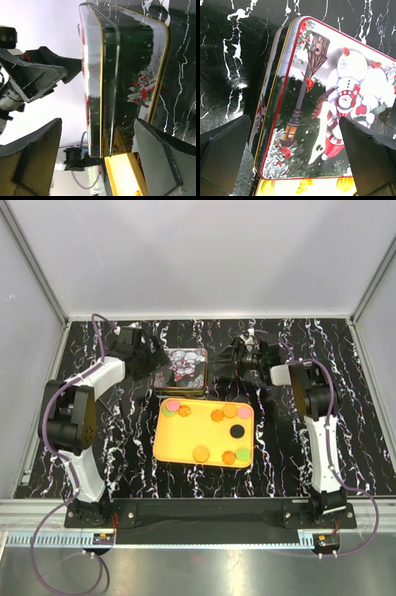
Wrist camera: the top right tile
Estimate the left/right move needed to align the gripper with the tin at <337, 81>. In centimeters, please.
I'd say 4.4cm to the right.
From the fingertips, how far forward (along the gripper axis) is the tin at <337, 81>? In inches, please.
About 1.6in along the axis.
